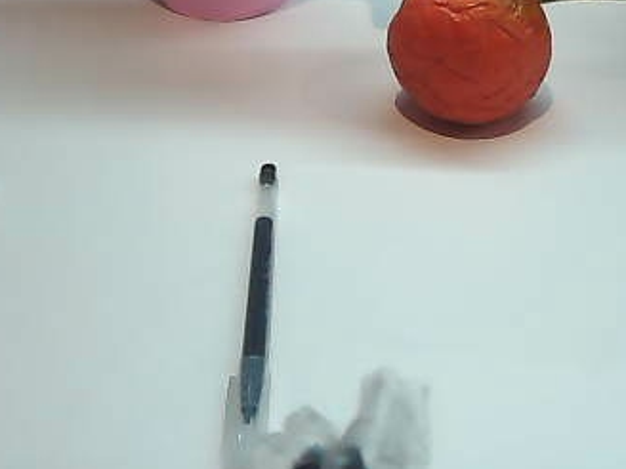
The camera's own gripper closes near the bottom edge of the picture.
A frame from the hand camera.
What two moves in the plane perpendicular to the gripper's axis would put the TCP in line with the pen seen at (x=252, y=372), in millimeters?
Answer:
Left by 45 mm / down by 131 mm.
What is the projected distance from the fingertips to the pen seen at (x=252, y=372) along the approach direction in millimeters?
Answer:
133 mm.
